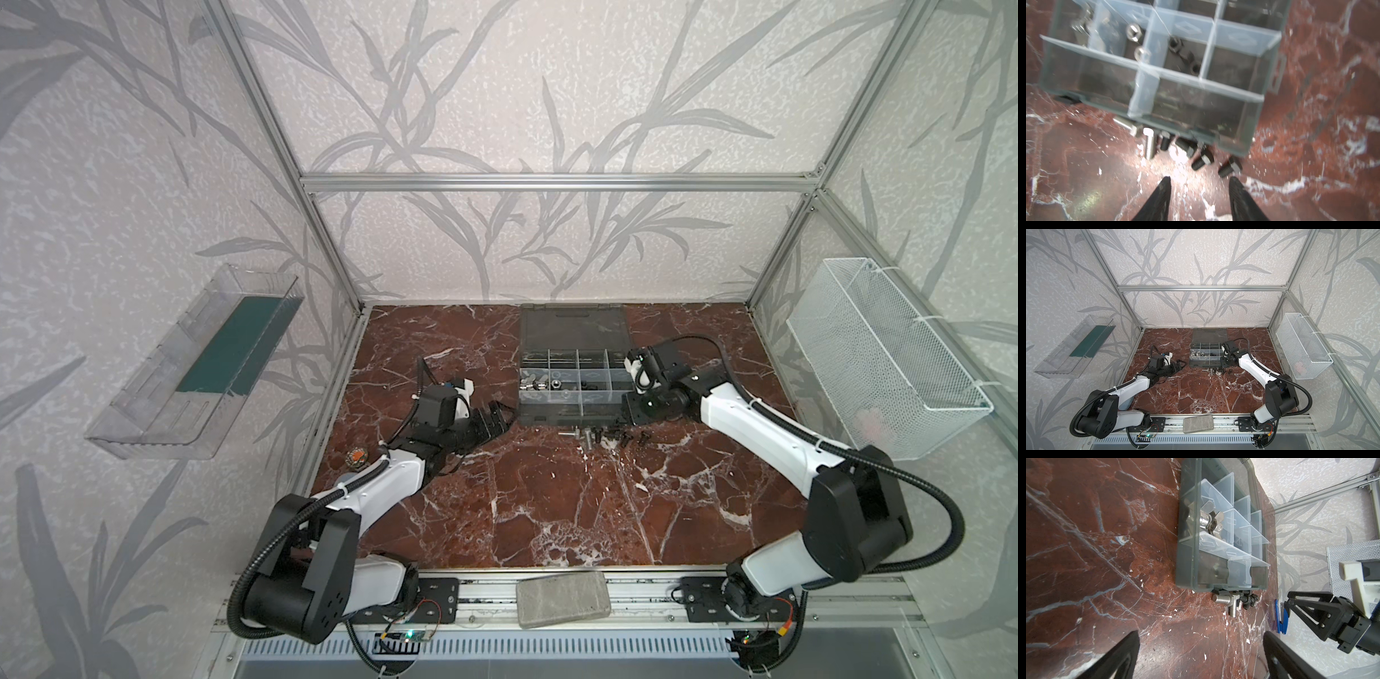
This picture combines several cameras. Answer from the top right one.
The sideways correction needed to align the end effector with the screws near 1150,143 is seven centimetres left.
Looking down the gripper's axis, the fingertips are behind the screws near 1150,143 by nine centimetres.
